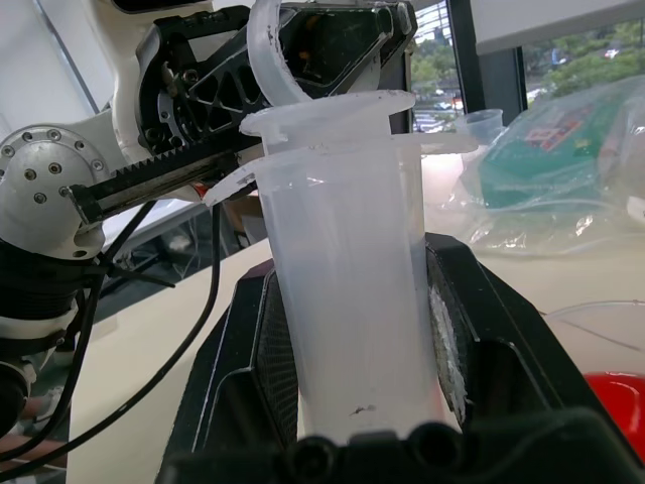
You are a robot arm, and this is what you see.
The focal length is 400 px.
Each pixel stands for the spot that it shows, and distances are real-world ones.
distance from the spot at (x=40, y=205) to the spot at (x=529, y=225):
42 centimeters
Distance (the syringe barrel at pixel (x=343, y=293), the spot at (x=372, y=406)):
3 centimeters
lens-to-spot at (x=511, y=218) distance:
43 centimeters
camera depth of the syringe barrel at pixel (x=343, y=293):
8 centimeters
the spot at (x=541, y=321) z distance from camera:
6 centimeters
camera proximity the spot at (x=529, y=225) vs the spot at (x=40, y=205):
The spot at (x=40, y=205)
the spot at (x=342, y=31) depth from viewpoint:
9 centimeters
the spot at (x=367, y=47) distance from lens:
9 centimeters
